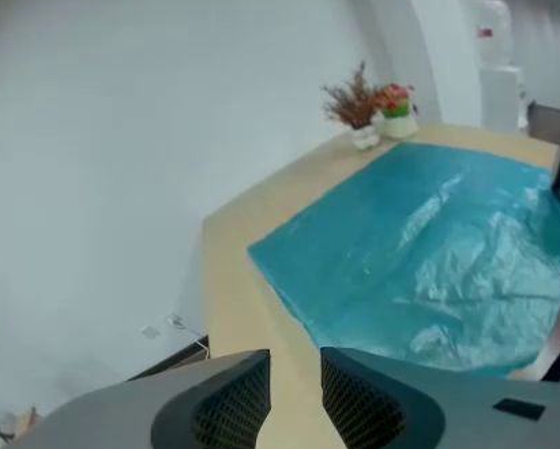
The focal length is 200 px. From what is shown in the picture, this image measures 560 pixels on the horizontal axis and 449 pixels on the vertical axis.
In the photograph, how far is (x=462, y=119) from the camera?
966 millimetres

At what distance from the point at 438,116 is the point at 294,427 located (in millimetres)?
1431

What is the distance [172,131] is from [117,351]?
56.35 inches

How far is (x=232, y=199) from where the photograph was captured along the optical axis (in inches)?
38.22

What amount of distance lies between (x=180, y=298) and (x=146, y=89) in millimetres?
1046

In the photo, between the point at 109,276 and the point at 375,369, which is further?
the point at 109,276

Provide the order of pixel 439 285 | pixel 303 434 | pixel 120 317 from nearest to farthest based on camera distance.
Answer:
pixel 303 434 → pixel 439 285 → pixel 120 317

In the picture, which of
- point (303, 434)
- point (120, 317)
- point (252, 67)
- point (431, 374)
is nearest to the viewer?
point (431, 374)

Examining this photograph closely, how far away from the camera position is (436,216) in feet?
1.11

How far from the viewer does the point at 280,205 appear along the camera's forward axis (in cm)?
67.8

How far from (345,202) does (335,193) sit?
0.07m

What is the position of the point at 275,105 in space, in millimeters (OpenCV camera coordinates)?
(-24, -546, 893)

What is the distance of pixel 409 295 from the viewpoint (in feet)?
0.83

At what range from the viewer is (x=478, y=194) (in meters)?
0.32

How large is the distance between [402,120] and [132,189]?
1.12 metres

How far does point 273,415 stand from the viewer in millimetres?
206

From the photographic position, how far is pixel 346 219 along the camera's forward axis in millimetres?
461

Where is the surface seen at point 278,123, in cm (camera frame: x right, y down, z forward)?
(-1.0, -47.4, 92.8)

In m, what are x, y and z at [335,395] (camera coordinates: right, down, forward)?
(0.027, 0.084, 0.079)

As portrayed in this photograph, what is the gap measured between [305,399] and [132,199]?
99.6 centimetres

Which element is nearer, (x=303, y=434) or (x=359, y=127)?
(x=303, y=434)

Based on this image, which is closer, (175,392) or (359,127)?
(175,392)

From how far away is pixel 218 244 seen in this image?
0.66 m
